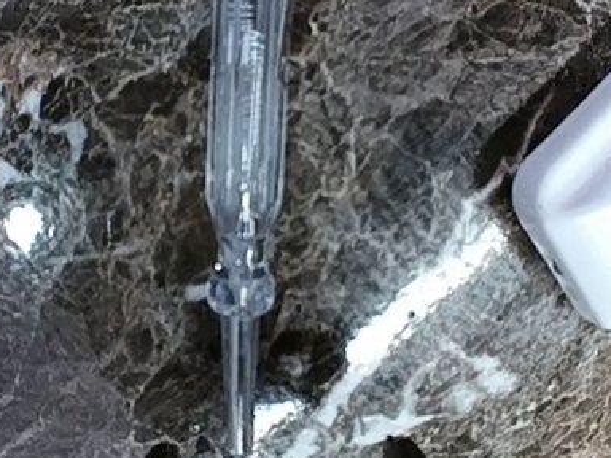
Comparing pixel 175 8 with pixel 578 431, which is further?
pixel 578 431

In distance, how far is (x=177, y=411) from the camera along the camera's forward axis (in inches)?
4.62

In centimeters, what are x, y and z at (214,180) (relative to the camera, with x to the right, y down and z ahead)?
(-1.7, -0.9, 10.0)

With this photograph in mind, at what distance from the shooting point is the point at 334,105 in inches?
4.23

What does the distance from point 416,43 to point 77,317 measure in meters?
0.092

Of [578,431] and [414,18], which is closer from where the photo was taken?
[414,18]

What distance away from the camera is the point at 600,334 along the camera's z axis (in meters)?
0.131

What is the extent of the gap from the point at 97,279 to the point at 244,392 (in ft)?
0.131

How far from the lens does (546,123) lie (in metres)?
0.115

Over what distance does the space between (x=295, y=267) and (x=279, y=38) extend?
1.83 inches

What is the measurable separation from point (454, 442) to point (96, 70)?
0.122 metres

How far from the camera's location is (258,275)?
10.6cm

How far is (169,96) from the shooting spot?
0.334 ft

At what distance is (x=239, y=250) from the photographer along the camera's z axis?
0.103 meters

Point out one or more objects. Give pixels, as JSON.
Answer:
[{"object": "clear-handled screwdriver", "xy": [250, 135]}]

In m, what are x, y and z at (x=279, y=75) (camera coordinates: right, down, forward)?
(-0.005, -0.028, 0.097)

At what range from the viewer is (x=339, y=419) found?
0.124 meters
